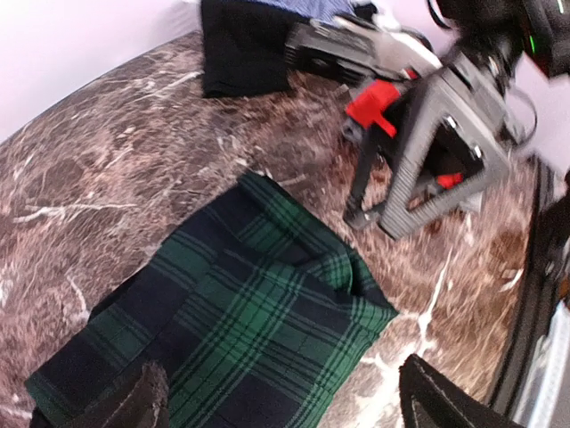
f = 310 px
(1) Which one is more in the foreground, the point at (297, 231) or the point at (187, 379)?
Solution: The point at (187, 379).
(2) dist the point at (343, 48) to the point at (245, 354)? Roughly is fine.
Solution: 203mm.
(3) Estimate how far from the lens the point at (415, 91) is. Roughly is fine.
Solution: 146mm.
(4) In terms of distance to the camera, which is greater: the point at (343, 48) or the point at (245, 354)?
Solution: The point at (245, 354).
